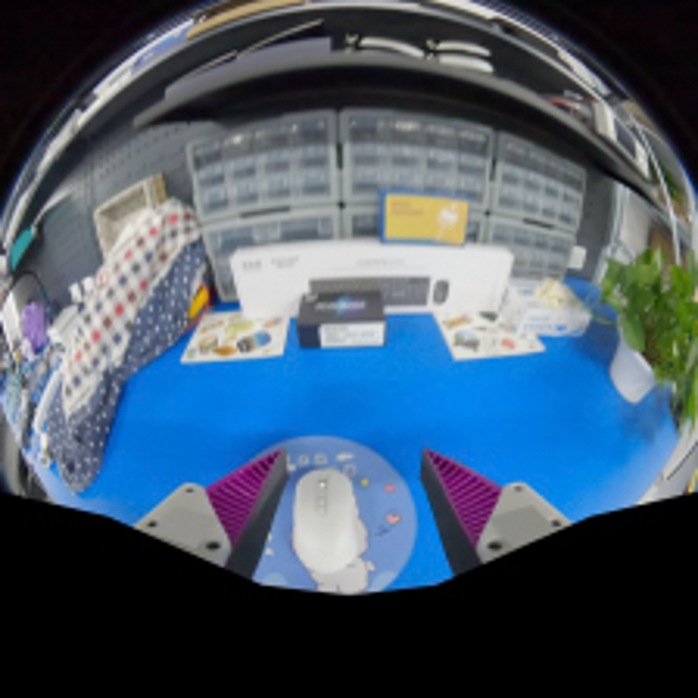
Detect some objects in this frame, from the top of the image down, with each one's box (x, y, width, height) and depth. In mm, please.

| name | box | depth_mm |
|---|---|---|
| yellow box | [383, 193, 84, 53] | 395 |
| white keyboard box | [231, 240, 283, 78] | 472 |
| small black box | [296, 290, 90, 59] | 435 |
| sticker sheet | [181, 312, 109, 53] | 496 |
| sticker sheet | [433, 312, 112, 49] | 469 |
| round blue mouse pad | [252, 436, 166, 159] | 263 |
| white computer mouse | [293, 467, 75, 106] | 224 |

